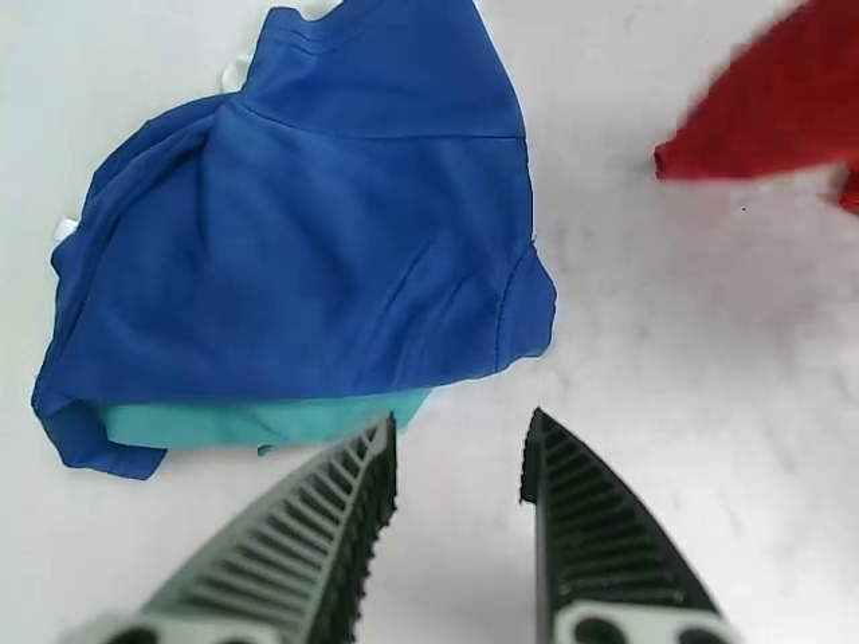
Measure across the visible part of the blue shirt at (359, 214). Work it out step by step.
Real size ≈ 23.0 cm
Edges: (55, 273), (531, 181)
Apparent size = √((531 - 55)² + (273 - 181)²) = 485 px
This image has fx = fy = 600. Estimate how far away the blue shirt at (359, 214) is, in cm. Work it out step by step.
Distance from the camera = focal length × real size / apparent size = 600 × 23.0 / 485 = 28.5 cm
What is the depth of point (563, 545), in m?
0.091
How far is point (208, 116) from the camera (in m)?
0.269
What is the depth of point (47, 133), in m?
0.352
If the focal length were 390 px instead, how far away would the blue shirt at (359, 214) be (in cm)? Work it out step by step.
Distance from the camera = focal length × real size / apparent size = 390 × 23.0 / 485 = 18.5 cm
